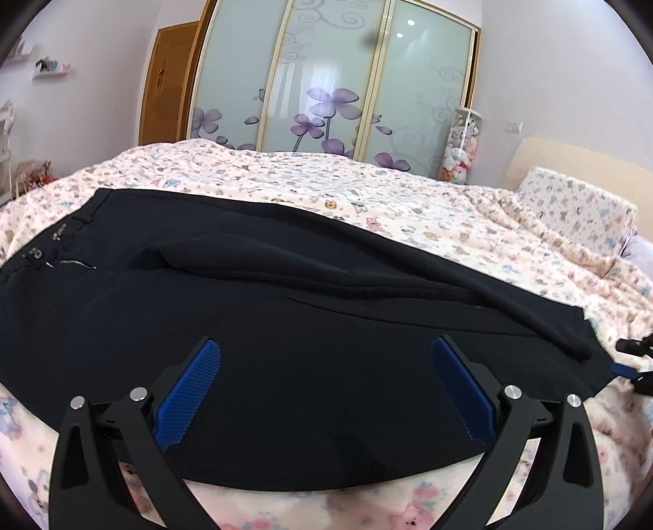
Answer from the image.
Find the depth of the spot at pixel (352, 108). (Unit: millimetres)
1870 mm
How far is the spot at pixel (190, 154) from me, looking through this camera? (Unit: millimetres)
805 mm
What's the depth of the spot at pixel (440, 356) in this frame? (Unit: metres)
0.098 m
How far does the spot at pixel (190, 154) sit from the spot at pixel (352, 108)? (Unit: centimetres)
157.7 cm
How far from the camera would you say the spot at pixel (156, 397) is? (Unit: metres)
0.061 m
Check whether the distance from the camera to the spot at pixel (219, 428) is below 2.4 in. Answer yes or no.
no
